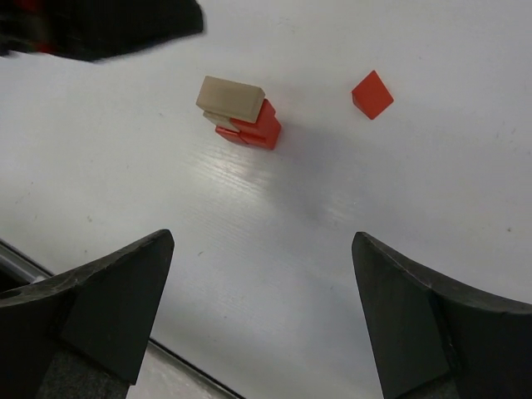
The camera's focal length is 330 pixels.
the red block @ x=371, y=97 broader than 2.6 inches
Reply YES or NO.
Answer: NO
I'm curious how wide the tan block @ x=222, y=97 is.
Answer: approx. 1.2 inches
what depth is the red block @ x=371, y=97 at
Answer: approx. 12.5 inches
Work out how far the red block @ x=371, y=97 is from the tan block @ x=222, y=97.
Answer: approx. 5.7 inches
